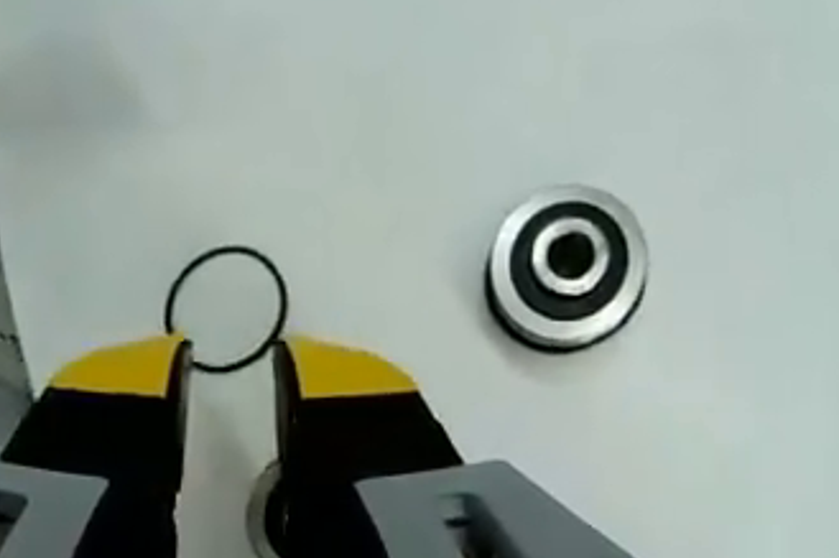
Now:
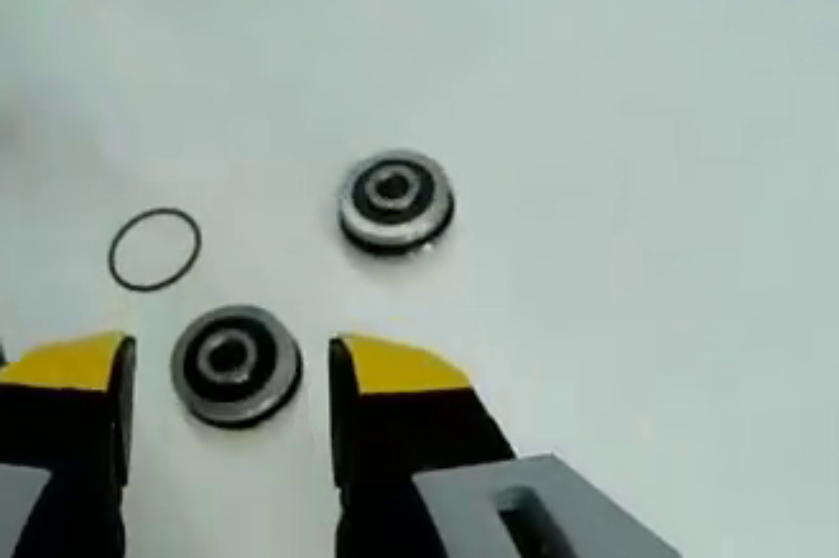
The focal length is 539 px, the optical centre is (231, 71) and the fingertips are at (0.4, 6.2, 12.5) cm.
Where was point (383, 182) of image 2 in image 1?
[560, 238]
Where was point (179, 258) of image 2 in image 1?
[264, 322]
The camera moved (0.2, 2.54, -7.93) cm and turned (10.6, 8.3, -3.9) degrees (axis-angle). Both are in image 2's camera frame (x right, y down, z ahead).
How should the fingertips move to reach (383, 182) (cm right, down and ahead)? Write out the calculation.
In image 1: (560, 238)
Lens distortion: too large to triangulate
Depth by eye ≈ 19.1 cm
Right of the camera ≈ 5.6 cm
Down from the camera ≈ 4.1 cm
Offset = (right, down, depth) − fingertips = (5.6, 4.1, 19.1) − (0.4, 6.2, 12.5) = (5.2, -2.1, 6.6) cm
Is that point where the fingertips would close? no
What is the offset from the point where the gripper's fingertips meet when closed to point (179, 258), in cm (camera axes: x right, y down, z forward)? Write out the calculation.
In image 1: (264, 322)
Lens distortion: significant, but it mostly cancels in the depth
Without the rotation = (264, 322) rotated by (-10.6, -8.3, 3.9) degrees = (162, 457)
Shift in y = 457 − 258 = 199 px
Pixels from centre = 457 − 71 = 386 px
Depth = (focal length × move down − pixels from centre × move ahead) / shift = (539 × 2.54 − 386 × (-7.93)) / 199 = (1369.06 − (-3060.98)) / 199 = 4430.04 / 199 = 22.3 cm
Right of the camera ≈ -2.2 cm
Down from the camera ≈ 8.1 cm
Offset = (right, down, depth) − fingertips = (-2.2, 8.1, 22.3) − (0.4, 6.2, 12.5) = (-2.6, 1.9, 9.8) cm
Is that point where the fingertips would close? no
